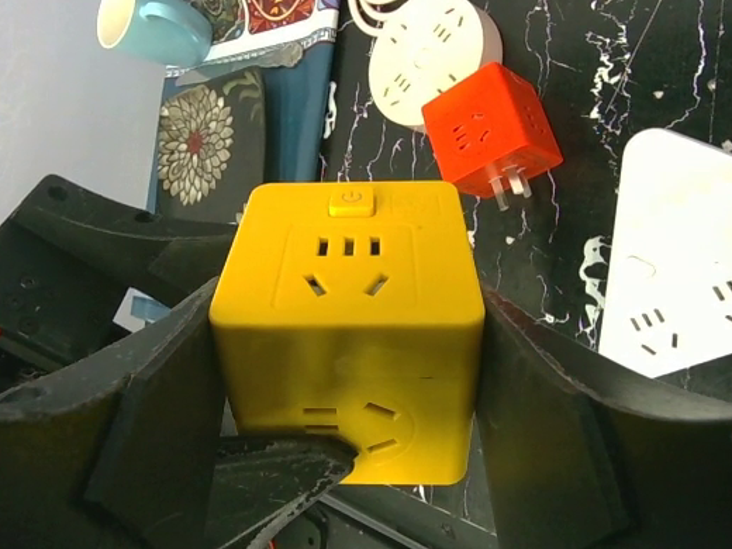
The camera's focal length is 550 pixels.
Prompt: Quick question: the yellow cube plug located at (x=349, y=316) or the round white strip located at (x=432, y=55), which is closer to the gripper's fingertips?
Response: yellow cube plug

Prompt: Quick one: is the round white strip located at (x=432, y=55) closer to the lens than the white board located at (x=701, y=252), or farther?
Response: farther

Prompt: Starting from the red cube located at (x=491, y=147), which way in the image do you go to reach the round white strip located at (x=432, y=55): up or down?
Response: up

Prompt: hey, in this photo is the yellow cube plug located at (x=349, y=316) on the left or right side of the white board located at (x=701, y=252)?
Response: left

Prompt: The yellow cube plug located at (x=349, y=316) is staying where it is; to get the red cube located at (x=491, y=147) there, must it go farther from the camera or closer to it?
Response: closer

Prompt: For alignment with the gripper, which side of the frame should the red cube located at (x=491, y=147) be shifted toward?
Response: left

